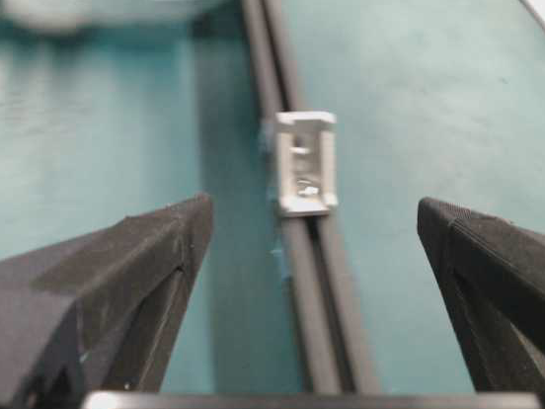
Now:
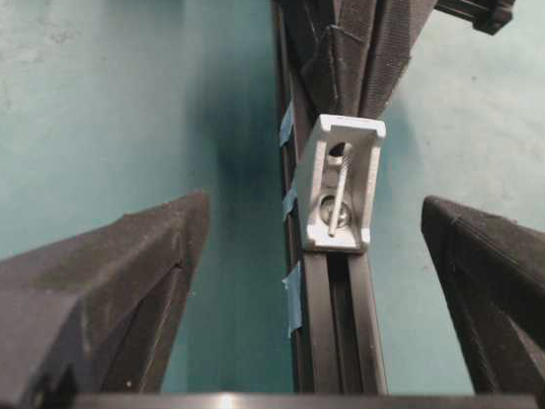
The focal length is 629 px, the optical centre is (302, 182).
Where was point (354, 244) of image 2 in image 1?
[322, 207]
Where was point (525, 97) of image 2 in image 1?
[470, 100]
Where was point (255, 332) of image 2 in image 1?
[261, 297]
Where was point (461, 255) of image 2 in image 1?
on the gripper
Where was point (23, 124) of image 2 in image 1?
[64, 175]
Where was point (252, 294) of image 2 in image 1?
[255, 271]
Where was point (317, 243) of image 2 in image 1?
[291, 210]
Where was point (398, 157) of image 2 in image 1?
[365, 159]
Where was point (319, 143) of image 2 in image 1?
[281, 134]
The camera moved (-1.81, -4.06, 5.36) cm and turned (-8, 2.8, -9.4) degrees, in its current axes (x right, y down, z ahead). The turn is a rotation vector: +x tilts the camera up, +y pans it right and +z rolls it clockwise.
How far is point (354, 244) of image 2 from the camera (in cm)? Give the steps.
Same point in image 1: (322, 207)
Lens distortion: small
With the camera's turn undone = (322, 207) rotated by (8, -2.8, 9.4) degrees = (294, 120)
Shift in y = 120 − 244 = -124 px
Pixels from centre = 120 − 182 = -62 px
Depth = (focal length × move down − pixels from centre × move ahead) / shift = (629 × (-4.06) − (-62) × 5.36) / (-124) = (-2553.74 − (-332.32)) / (-124) = -2221.42 / (-124) = 17.9 cm
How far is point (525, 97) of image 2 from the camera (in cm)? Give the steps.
Same point in image 1: (470, 100)
Lens distortion: small
With the camera's turn undone = (470, 100) rotated by (8, -2.8, 9.4) degrees = (460, 37)
Shift in x = 460 − 525 = -65 px
Pixels from centre = 460 − 302 = 158 px
Depth = (focal length × move right − pixels from centre × move ahead) / shift = (629 × (-1.81) − 158 × 5.36) / (-65) = (-1138.49 − 846.88) / (-65) = -1985.37 / (-65) = 30.5 cm
